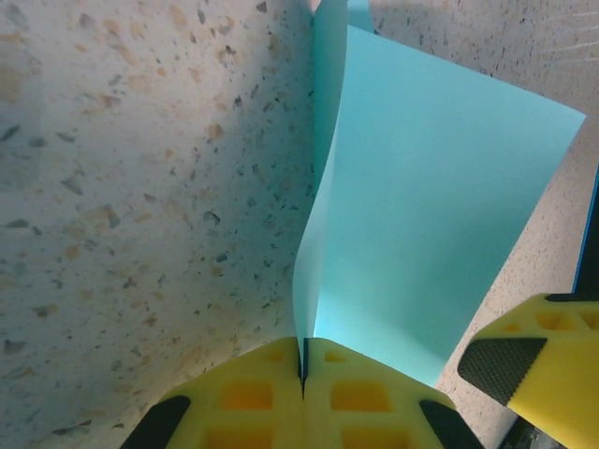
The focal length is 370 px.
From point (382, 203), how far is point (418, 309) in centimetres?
3.5

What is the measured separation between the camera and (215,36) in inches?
3.02

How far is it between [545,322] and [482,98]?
0.079 m

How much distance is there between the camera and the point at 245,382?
6.9cm

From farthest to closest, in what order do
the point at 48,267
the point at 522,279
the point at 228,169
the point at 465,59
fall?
the point at 522,279 → the point at 465,59 → the point at 228,169 → the point at 48,267

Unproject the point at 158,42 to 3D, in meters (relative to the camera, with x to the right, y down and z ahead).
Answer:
(-0.027, -0.035, 0.069)

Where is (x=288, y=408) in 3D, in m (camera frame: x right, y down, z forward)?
(-0.002, 0.030, 0.060)

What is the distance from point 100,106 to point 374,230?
0.237ft

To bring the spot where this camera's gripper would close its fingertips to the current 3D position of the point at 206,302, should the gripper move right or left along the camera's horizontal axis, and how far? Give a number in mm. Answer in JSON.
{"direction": "left", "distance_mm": 24}

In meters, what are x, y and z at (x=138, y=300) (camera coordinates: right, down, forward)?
(-0.034, 0.016, 0.077)

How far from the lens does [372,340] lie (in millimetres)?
112

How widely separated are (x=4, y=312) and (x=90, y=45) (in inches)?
1.89

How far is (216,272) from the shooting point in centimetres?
8.9

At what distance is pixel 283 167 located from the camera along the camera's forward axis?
3.81 inches

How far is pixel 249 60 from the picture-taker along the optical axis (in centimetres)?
8.3

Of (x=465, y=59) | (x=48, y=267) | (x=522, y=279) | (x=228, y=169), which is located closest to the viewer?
(x=48, y=267)

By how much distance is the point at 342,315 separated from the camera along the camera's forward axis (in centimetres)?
10.7

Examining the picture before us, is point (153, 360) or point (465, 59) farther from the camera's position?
point (465, 59)

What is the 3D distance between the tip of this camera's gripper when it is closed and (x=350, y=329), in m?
0.021

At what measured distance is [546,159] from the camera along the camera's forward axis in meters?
0.094

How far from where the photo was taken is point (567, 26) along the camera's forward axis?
239 millimetres

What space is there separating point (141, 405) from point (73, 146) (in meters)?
0.058

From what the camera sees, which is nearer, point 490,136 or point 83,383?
point 83,383

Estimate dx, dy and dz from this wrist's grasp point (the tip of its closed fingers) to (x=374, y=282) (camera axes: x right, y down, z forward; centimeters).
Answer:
(2.1, -1.7, 1.4)

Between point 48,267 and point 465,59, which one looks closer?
point 48,267

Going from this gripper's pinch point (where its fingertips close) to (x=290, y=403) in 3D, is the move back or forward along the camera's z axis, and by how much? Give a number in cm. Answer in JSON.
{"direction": "back", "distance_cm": 3.2}

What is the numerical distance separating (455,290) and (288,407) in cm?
6.8
